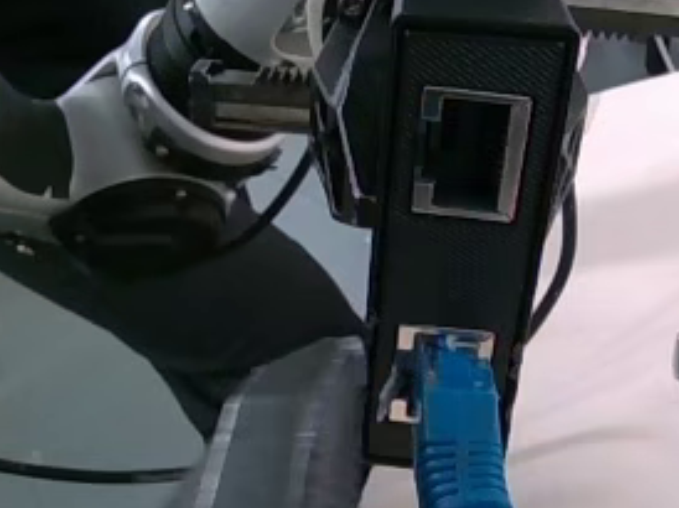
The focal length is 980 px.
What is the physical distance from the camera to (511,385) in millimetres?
140

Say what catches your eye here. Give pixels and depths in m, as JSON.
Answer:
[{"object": "small square black box", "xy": [462, 174], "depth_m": 0.127}]

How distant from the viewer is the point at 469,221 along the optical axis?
0.129 meters

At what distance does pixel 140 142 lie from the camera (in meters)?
0.366

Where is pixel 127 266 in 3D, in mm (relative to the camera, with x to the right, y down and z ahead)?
(-83, 5, 397)

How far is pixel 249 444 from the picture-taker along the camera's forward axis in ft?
0.246

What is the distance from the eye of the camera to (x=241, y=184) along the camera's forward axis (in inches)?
15.73

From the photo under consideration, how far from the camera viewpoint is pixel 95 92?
0.374 m

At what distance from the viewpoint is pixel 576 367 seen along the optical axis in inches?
14.51

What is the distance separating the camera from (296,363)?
0.093m

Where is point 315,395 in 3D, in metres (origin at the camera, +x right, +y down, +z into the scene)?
(-0.002, 0.012, 0.082)
